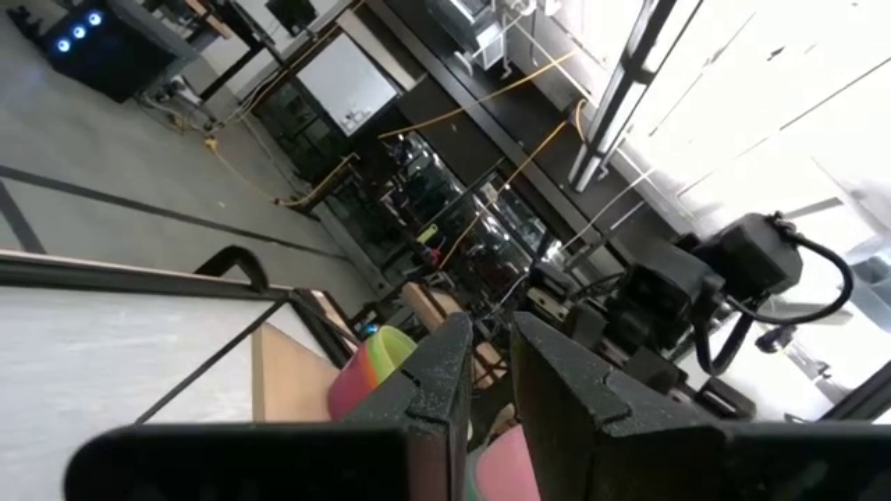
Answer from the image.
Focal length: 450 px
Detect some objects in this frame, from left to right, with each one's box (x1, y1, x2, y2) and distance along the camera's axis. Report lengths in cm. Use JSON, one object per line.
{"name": "whiteboard", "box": [0, 287, 327, 500], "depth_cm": 37.3}
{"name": "black computer tower", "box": [36, 0, 177, 103], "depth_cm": 252.2}
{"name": "whiteboard", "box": [298, 35, 397, 136], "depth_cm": 459.7}
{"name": "multicolored cup", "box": [327, 326, 416, 420], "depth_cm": 35.6}

